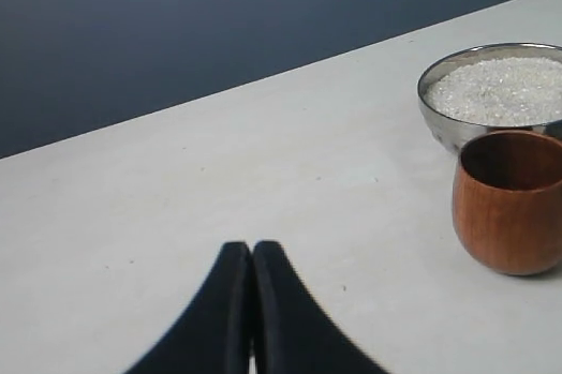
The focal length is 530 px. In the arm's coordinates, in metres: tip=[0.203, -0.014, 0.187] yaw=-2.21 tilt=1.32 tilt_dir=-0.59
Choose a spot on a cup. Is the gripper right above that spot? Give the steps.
Cup: pixel (516, 199)
Spot straight below the gripper: below the picture
Error right in the picture ≈ 0.132 m
Error up in the picture ≈ 0.151 m
Picture right, in the arm's axes = (cos(yaw), sin(yaw)) = (cos(-2.21), sin(-2.21)) = (-0.597, -0.803)
Picture up, in the arm's axes = (-sin(yaw), cos(yaw)) = (0.803, -0.597)
Move = error right × picture right + error up × picture up = 0.132 × (-0.597, -0.803) + 0.151 × (0.803, -0.597) = (0.042, -0.196) m
New position = tip + move = (0.203, -0.014) + (0.042, -0.196) = (0.245, -0.210) m
Length of the move = √(0.042² + (-0.196)²) = 0.200 m
Lined up (within 0.02 m)? 0.200 ≥ 0.02, so no
